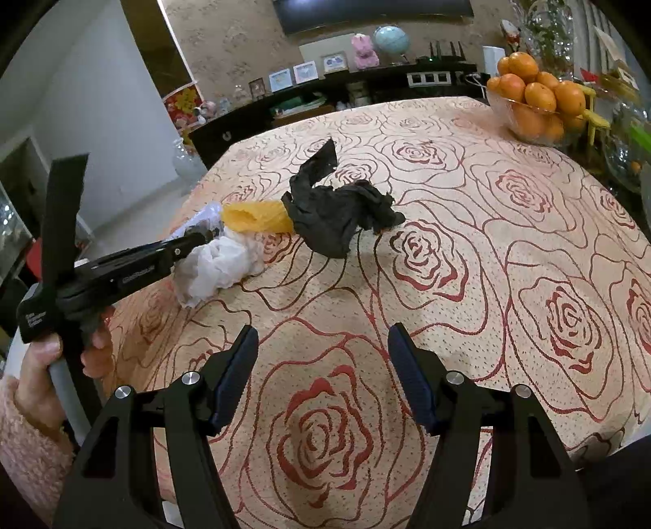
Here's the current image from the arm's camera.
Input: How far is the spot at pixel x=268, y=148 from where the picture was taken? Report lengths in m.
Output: I'd estimate 0.461m.
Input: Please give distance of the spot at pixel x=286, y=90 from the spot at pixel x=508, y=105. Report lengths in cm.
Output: About 119.9cm apart.
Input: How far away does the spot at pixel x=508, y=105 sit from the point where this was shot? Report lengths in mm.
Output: Its depth is about 222mm.
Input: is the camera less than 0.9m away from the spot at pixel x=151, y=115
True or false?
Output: False.
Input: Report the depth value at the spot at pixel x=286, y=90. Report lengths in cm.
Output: I'd say 107.6cm.
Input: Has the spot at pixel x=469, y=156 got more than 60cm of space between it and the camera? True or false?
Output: False.
